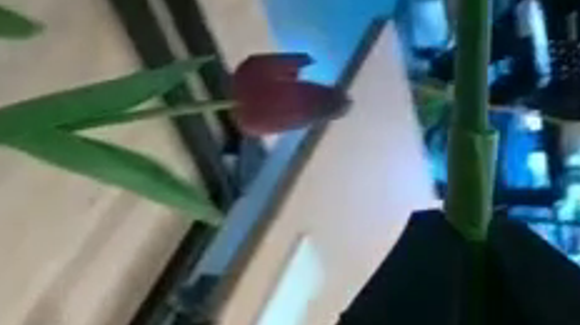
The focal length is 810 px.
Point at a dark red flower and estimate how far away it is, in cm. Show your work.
Location: (283, 101)
Opposite edges: (286, 53), (292, 128)
Size in the image = √((292 - 286)² + (128 - 53)²) = 75 px
Physical size ≈ 3.1 cm
Depth = focal length × physical size / size in the image = 810 × 3.1 / 75 = 33.5 cm
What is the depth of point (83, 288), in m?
0.637
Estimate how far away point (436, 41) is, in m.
3.773
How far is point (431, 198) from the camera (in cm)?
143.4
